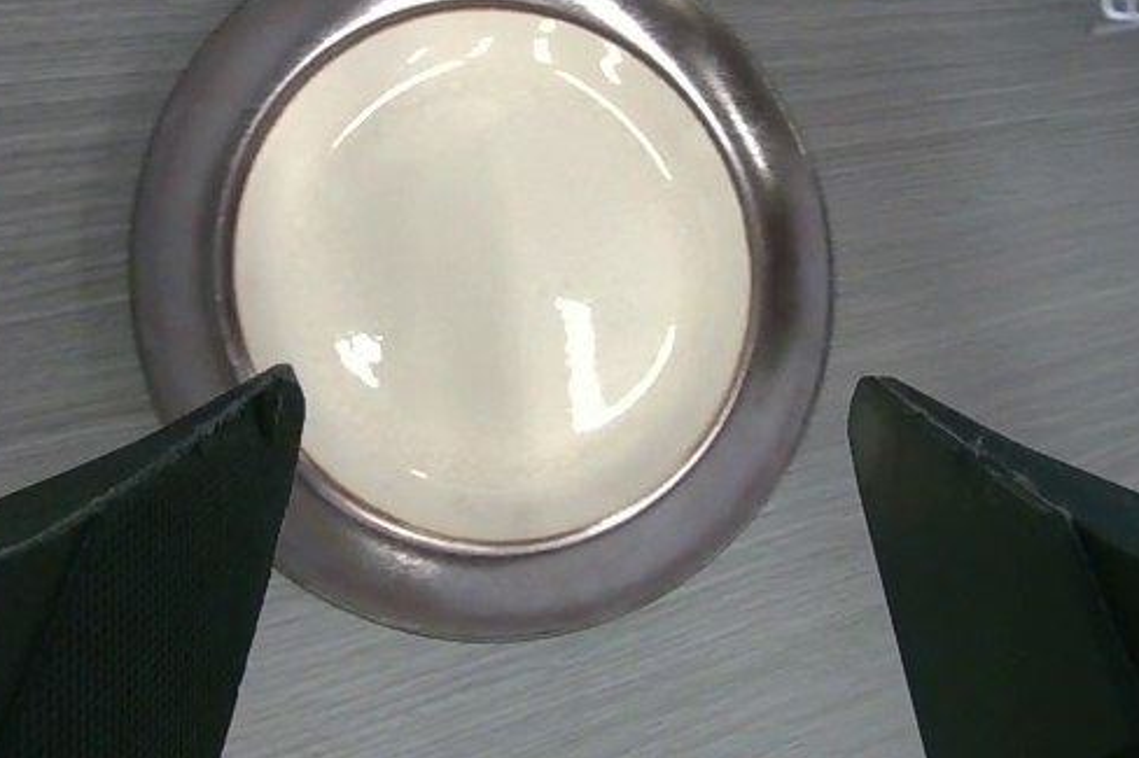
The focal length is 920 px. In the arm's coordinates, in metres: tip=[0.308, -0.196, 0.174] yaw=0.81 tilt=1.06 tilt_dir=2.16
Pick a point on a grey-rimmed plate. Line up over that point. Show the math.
Grey-rimmed plate: at (479, 262)
Spot straight below the gripper: (421, 403)
Error right in the image ~ 0.017 m
Error up in the image ~ 0.046 m
Image right, in the arm's axes = (cos(yaw), sin(yaw)) = (cos(0.81), sin(0.81)) = (0.689, 0.724)
Image up, in the arm's axes = (-sin(yaw), cos(yaw)) = (-0.724, 0.689)
Move = error right * image right + error up * image up = 0.017 * (0.689, 0.724) + 0.046 * (-0.724, 0.689) = (-0.022, 0.044) m
Goal = tip + move = (0.308, -0.196) + (-0.022, 0.044) = (0.286, -0.152) m
Length of the move = sqrt((-0.022)**2 + 0.044**2) = 0.049 m
Lined up before the move (within 0.02 m)? 0.049 >= 0.02, so no
